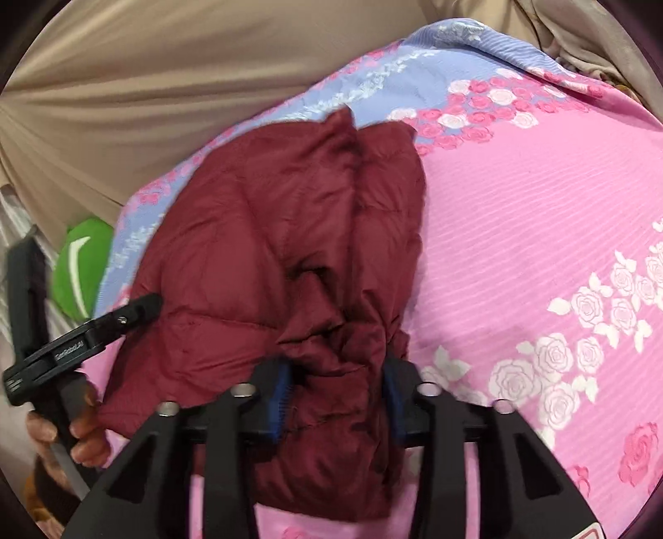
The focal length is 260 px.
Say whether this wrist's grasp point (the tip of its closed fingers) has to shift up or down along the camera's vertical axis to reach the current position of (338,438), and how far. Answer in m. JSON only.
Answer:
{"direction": "down", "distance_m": 0.028}

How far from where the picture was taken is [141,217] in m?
0.549

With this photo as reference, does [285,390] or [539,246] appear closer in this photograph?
[285,390]

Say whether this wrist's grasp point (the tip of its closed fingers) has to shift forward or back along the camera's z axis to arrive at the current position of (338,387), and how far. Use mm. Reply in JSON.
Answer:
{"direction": "back", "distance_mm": 29}

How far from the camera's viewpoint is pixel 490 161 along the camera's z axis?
0.187 metres

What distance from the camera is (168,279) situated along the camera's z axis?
0.514 feet

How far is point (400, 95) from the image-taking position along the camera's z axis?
305 millimetres

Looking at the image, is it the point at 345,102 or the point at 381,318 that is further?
the point at 345,102

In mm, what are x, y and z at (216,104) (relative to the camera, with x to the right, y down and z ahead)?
(-254, -386, 433)

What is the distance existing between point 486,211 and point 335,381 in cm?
16.4

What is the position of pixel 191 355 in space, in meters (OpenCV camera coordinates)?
(-0.081, 0.045, 0.129)

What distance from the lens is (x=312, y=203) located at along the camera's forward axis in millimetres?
136

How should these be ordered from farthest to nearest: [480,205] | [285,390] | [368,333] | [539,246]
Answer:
[480,205] → [539,246] → [368,333] → [285,390]

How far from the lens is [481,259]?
0.497 feet

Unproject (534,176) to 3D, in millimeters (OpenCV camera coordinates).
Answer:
(175, -88, 156)

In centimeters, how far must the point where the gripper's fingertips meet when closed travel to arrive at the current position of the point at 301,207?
7.8

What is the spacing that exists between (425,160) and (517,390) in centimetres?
21.9

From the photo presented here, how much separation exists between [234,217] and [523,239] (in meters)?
0.194

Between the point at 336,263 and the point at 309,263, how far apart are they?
0.013 metres

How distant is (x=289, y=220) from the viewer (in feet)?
0.458

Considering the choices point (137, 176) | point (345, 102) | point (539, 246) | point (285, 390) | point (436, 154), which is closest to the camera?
point (285, 390)

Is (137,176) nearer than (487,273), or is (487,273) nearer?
(487,273)

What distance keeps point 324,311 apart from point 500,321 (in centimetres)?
10.5

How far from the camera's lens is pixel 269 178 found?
15.5 cm

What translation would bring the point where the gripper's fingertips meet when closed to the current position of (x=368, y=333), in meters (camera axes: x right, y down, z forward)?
(0.015, -0.013, -0.022)

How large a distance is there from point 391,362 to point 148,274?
194 millimetres

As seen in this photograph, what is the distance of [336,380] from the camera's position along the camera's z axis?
0.102 m
